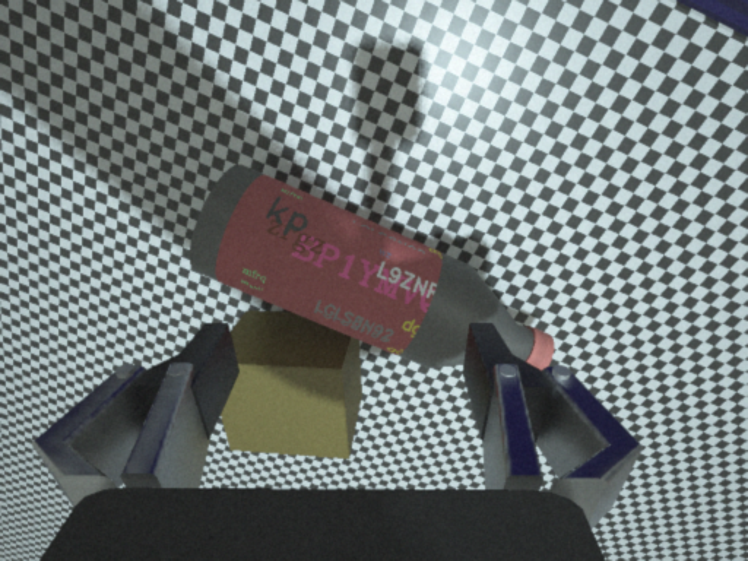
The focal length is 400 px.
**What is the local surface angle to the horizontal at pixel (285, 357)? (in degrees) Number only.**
90

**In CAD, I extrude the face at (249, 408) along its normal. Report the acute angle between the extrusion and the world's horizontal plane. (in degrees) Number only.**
90

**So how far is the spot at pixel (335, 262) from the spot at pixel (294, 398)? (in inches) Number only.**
4.0

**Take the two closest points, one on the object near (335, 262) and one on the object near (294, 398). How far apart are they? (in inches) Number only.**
0.4

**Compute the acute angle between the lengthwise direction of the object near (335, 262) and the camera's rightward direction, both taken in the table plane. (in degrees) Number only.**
23

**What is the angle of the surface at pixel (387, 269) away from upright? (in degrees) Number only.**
45

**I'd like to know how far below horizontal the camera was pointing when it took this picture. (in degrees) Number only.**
63

